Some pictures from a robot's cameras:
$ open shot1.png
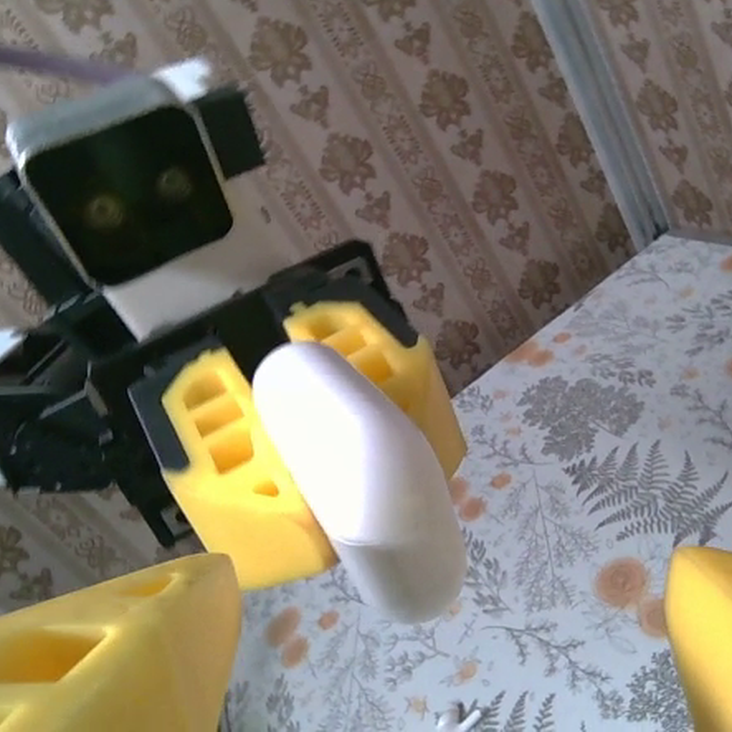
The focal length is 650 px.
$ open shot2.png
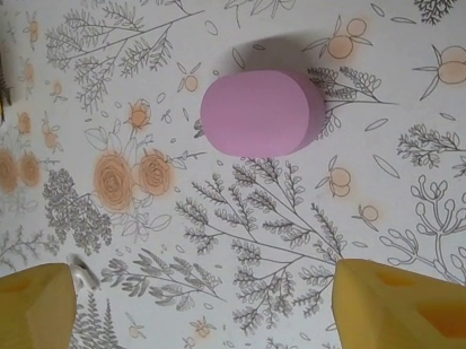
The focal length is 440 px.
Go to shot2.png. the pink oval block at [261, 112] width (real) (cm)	4
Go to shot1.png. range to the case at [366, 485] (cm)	11
